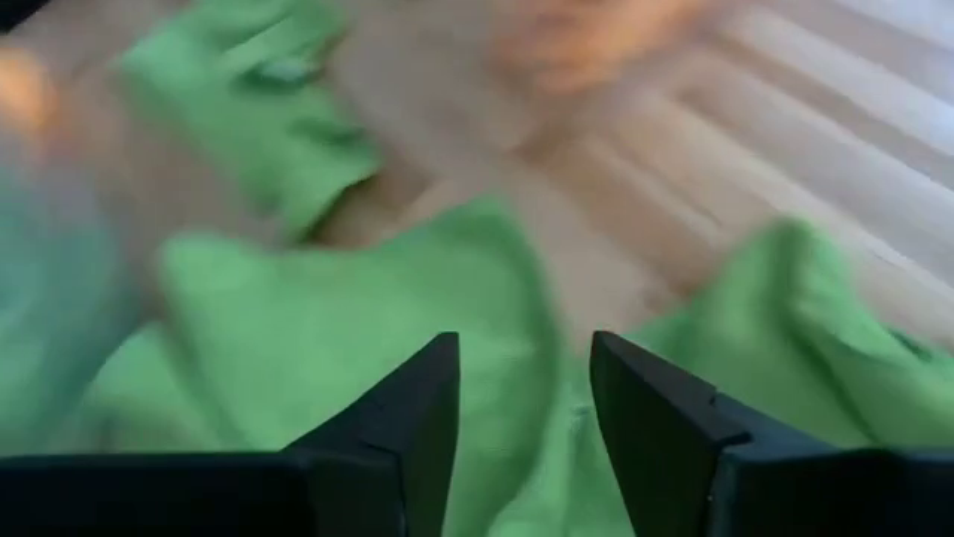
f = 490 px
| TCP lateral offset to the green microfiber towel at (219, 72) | Left 174 millimeters. |
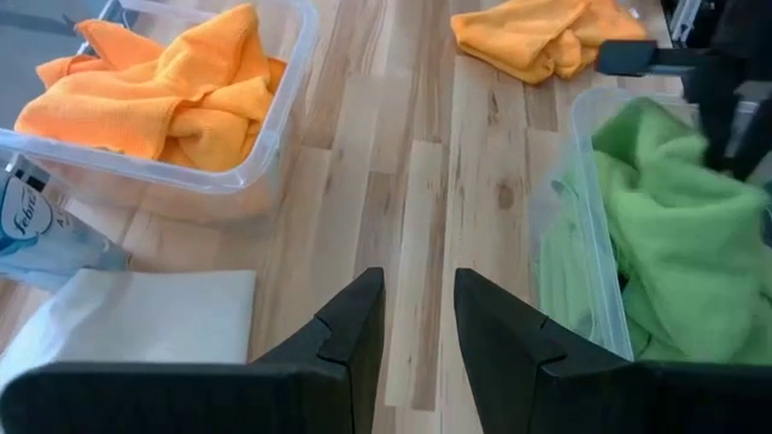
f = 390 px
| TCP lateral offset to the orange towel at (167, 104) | Left 168 millimeters. |
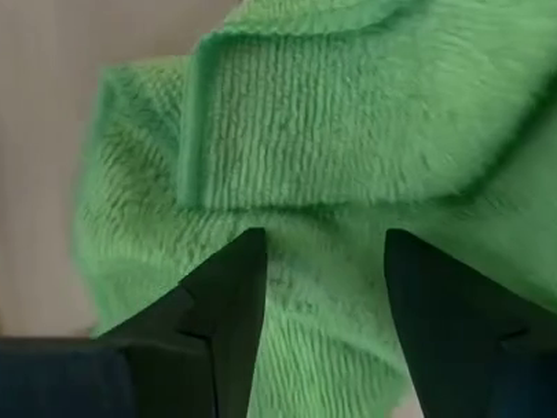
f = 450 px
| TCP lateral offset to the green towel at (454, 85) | Right 22 millimeters. |
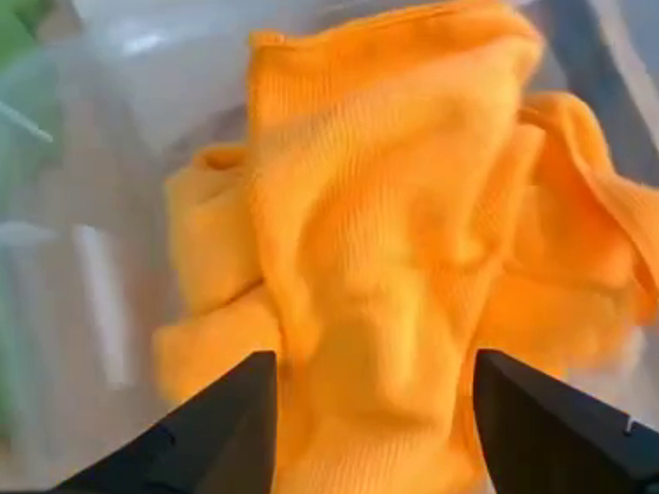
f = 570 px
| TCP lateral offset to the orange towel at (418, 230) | Right 18 millimeters. |
